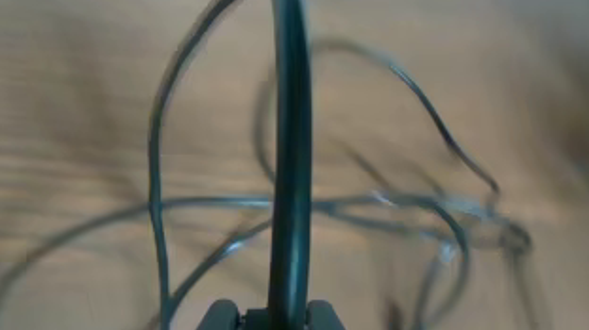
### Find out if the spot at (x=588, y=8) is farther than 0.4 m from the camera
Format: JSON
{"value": true}

